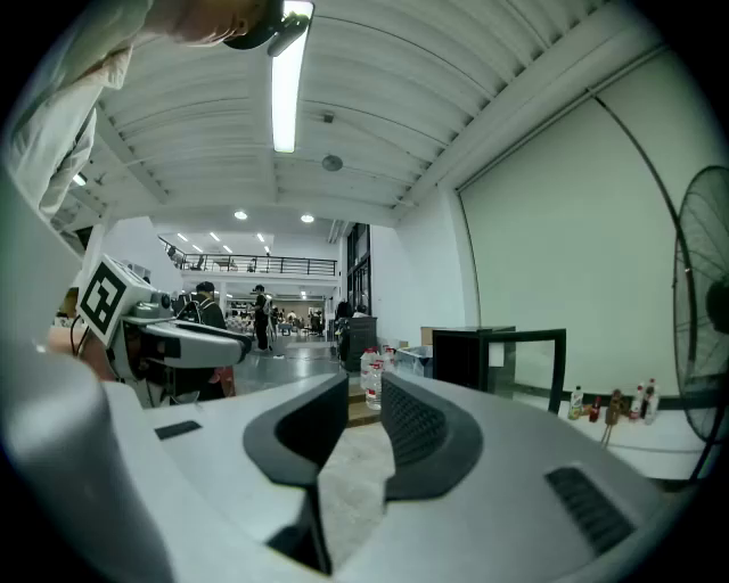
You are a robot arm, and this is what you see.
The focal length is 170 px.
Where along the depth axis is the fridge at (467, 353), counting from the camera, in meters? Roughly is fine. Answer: 1.00 meters
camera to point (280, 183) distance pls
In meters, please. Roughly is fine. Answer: 1.96 meters
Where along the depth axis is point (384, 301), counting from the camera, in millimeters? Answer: 3080 millimeters
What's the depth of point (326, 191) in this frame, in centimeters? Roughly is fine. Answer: 223 centimeters
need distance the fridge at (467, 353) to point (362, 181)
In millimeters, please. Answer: 2257 millimeters
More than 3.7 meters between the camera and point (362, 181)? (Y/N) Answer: N
